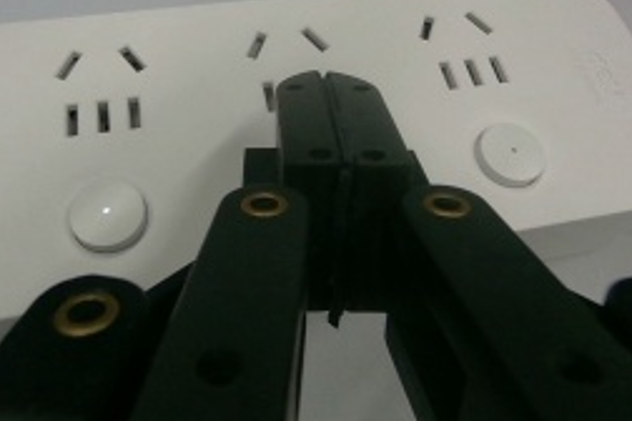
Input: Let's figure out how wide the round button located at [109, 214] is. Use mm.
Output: 15 millimetres
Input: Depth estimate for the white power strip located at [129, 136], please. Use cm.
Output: 11.4 centimetres
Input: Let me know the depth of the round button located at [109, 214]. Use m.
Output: 0.104 metres
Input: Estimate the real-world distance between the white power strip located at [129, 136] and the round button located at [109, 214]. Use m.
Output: 0.018 metres
